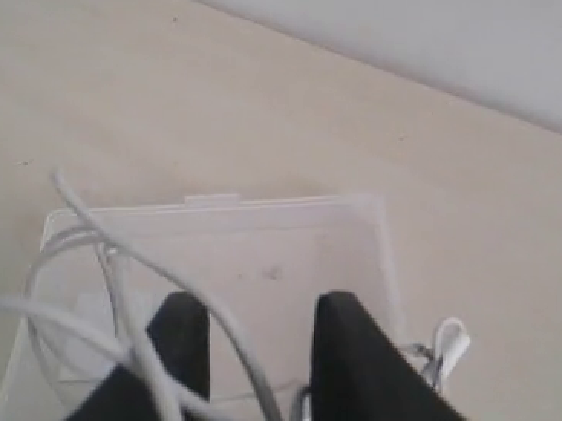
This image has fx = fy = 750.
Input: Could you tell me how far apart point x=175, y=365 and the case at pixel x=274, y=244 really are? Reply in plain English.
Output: Measured in 3D, the distance from point x=175, y=365 to the case at pixel x=274, y=244 is 159 millimeters.
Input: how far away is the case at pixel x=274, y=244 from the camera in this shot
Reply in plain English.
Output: The case at pixel x=274, y=244 is at a depth of 252 millimeters.
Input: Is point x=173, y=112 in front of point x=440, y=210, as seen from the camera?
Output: no
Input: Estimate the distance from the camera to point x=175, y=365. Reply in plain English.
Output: The photo places point x=175, y=365 at a depth of 93 millimeters.
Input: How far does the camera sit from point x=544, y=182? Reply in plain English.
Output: The range from the camera to point x=544, y=182 is 265 millimeters.
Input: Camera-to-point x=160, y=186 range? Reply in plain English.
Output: From where the picture was taken, point x=160, y=186 is about 275 millimeters away.
